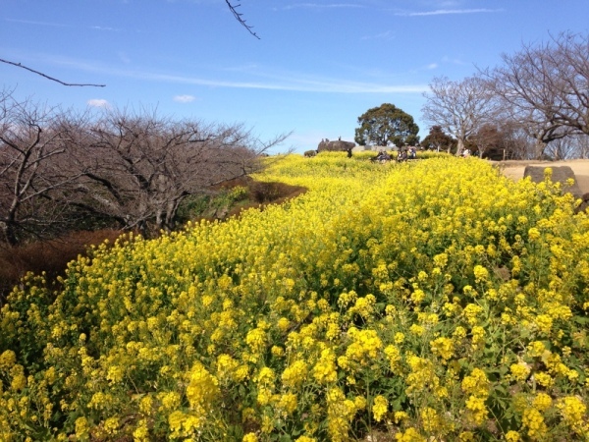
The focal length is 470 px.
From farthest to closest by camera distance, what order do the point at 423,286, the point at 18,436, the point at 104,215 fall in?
1. the point at 104,215
2. the point at 423,286
3. the point at 18,436

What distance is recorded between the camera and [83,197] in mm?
11172

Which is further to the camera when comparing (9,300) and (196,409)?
(9,300)

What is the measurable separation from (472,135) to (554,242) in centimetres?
3578

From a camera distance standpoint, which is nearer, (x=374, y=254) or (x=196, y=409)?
(x=196, y=409)

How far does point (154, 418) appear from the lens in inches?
124

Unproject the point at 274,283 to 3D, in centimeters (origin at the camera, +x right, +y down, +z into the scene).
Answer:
(-21, 64, 481)

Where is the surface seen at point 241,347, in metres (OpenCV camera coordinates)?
(-0.42, 1.01, 3.74)

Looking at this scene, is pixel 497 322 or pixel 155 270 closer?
pixel 497 322

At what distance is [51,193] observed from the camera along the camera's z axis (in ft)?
31.8

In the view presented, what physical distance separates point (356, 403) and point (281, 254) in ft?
9.38

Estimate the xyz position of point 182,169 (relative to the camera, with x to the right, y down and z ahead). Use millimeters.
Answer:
(-2512, -1152, 10414)

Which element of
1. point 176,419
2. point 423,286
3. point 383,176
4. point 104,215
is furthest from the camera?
point 383,176

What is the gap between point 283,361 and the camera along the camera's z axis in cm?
339

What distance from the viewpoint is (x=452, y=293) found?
4176 mm

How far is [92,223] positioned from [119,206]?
1.88 meters

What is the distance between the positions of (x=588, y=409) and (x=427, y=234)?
263cm

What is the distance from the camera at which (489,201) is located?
577 cm

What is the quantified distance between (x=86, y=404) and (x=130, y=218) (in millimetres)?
7119

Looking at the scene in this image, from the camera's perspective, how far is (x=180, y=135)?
947cm

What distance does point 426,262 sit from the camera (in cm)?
443

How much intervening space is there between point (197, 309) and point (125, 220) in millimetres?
6476

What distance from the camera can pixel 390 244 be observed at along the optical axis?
483 centimetres
